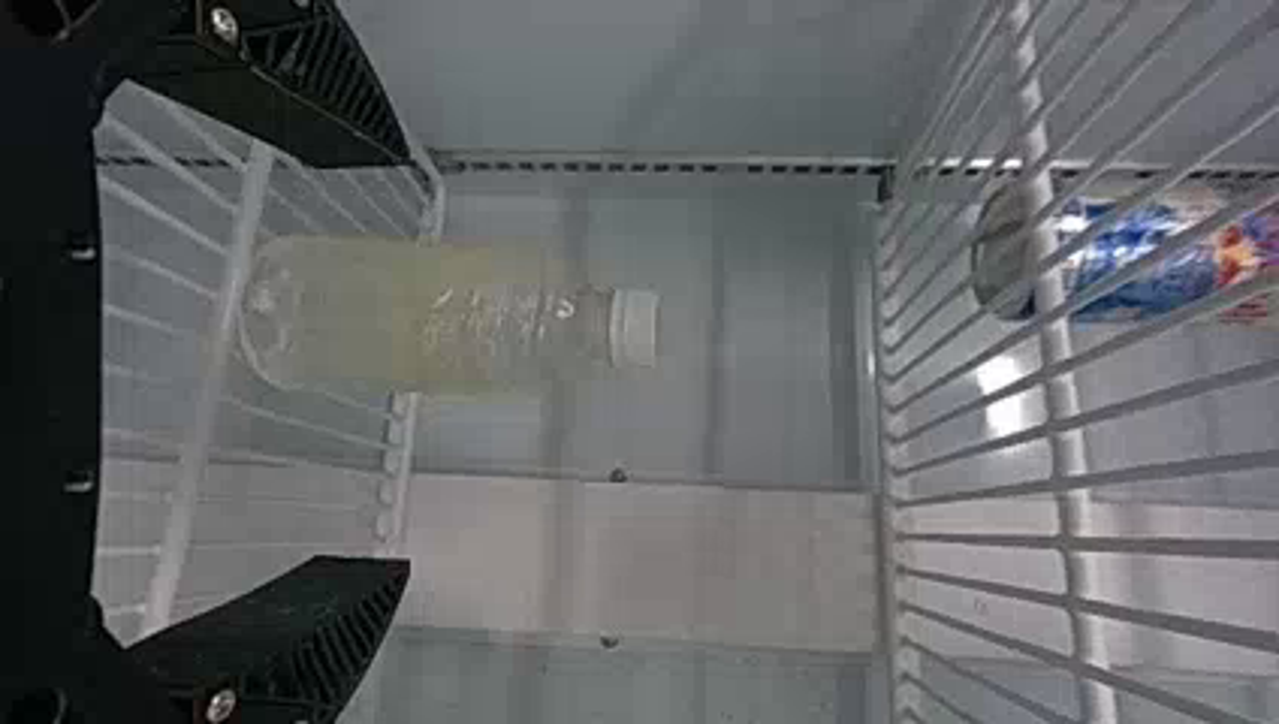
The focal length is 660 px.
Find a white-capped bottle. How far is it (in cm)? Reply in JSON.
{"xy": [453, 318], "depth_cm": 22.9}
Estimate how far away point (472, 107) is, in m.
0.354
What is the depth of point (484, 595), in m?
0.364
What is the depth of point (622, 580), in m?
0.362
